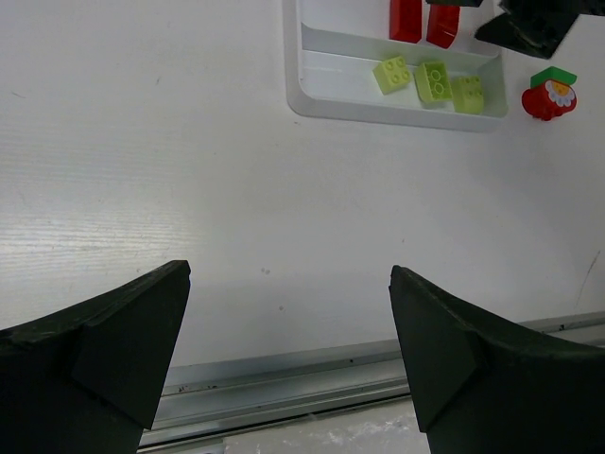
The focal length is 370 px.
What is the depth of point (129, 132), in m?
0.34
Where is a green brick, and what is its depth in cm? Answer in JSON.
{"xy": [391, 73], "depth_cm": 41.8}
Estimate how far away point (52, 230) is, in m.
0.32
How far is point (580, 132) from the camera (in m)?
0.54
